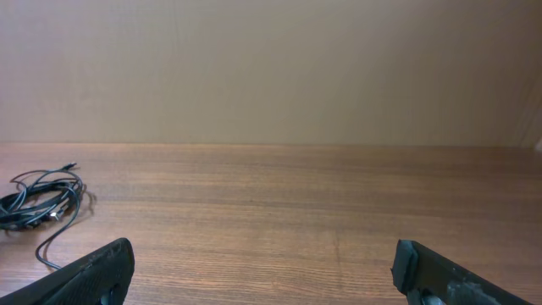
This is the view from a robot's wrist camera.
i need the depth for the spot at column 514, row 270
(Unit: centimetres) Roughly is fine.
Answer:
I'd estimate 31 centimetres.
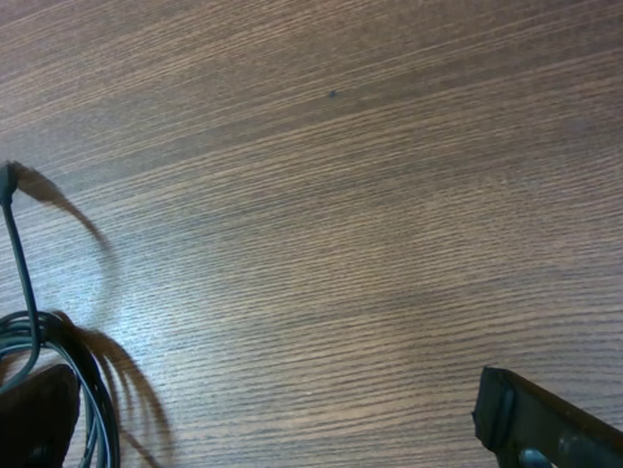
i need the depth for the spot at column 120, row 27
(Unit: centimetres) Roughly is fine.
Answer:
I'd estimate 26 centimetres.
